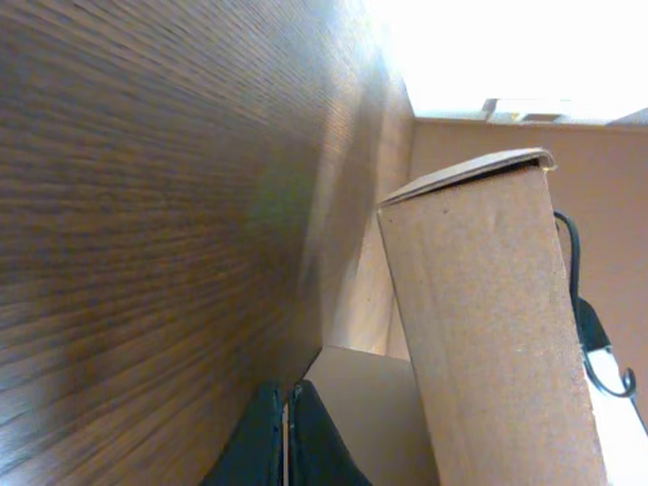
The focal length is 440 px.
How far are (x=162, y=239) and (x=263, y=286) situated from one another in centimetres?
8.2

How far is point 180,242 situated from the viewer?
0.126 metres

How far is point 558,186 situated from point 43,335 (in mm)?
946

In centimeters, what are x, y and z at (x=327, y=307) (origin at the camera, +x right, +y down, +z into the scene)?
(0.2, 4.7, 32.6)

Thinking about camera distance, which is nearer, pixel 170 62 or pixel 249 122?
pixel 170 62

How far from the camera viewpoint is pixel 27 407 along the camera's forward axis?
0.264ft

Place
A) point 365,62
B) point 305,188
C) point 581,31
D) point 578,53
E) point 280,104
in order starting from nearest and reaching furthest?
point 280,104, point 305,188, point 365,62, point 581,31, point 578,53

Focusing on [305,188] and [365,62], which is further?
[365,62]

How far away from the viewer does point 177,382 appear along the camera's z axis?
133 mm

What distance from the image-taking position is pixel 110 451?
105mm

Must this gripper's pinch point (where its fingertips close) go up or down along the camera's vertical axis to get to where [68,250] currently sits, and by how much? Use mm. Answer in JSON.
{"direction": "up", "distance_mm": 32}

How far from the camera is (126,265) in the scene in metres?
0.104

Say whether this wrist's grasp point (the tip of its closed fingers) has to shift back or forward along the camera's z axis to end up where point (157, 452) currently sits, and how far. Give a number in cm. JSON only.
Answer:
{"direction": "forward", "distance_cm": 3.1}

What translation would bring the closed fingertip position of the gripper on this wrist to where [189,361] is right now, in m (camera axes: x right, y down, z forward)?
(-0.035, 0.004, 0.044)

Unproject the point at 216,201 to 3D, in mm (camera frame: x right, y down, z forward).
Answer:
(-36, -14, 145)

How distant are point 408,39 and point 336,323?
1.139 feet

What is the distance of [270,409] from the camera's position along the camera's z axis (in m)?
0.076

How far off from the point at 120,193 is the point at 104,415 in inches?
2.12

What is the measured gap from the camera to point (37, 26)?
2.90 inches

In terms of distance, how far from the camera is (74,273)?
3.48 inches

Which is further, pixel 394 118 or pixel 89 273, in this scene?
pixel 394 118

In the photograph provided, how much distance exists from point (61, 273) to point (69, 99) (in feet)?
0.114

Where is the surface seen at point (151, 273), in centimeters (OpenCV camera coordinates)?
(-4.6, 0.8, 11.4)

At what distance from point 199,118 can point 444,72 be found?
0.582 metres

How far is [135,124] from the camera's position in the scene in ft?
0.334

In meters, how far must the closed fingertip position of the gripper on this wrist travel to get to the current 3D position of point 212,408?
0.076

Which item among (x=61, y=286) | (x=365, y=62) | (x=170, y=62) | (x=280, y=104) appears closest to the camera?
(x=61, y=286)
